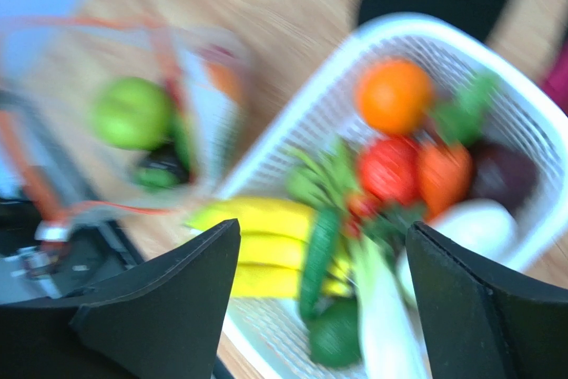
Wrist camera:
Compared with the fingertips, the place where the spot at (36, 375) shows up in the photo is lower.
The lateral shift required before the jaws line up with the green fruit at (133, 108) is 17.8 centimeters to the left.
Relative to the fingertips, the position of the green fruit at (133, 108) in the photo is higher.
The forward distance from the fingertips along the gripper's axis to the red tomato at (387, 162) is 14.7 centimeters.
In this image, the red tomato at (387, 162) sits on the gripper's right.
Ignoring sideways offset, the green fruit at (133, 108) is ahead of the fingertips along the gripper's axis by 17.8 centimeters.
